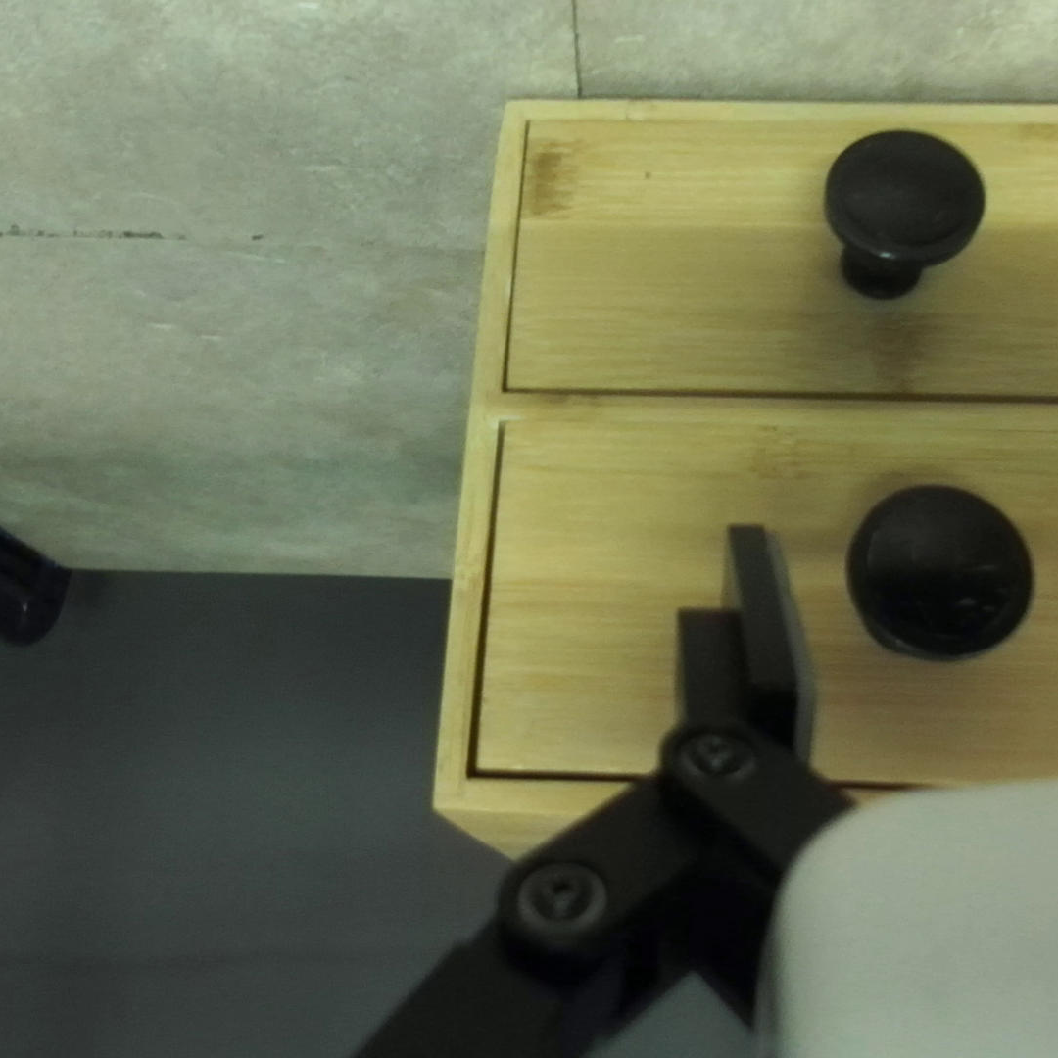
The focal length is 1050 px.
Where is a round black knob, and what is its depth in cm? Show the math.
Position in the image: (903, 192)
Opposite edges: (844, 245), (962, 153)
Size in the image = sqrt((962 - 844)^2 + (245 - 153)^2) = 150 px
Physical size: about 2.9 cm
Distance = focal length * physical size / size in the image = 1050 * 2.9 / 150 = 20.3 cm
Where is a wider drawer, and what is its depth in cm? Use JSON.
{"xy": [681, 295], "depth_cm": 22.0}
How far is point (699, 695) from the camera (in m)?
0.121
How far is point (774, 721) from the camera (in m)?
0.112
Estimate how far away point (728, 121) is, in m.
0.238
